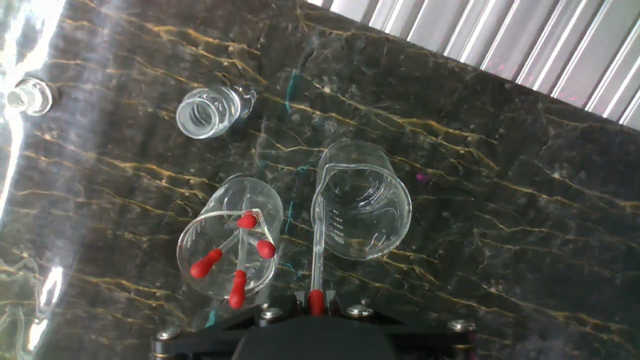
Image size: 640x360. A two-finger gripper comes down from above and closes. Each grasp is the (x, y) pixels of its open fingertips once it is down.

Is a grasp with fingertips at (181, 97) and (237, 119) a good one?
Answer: Yes

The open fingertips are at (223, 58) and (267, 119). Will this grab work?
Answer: No

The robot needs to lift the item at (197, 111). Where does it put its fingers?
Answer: [[189, 79], [230, 141]]

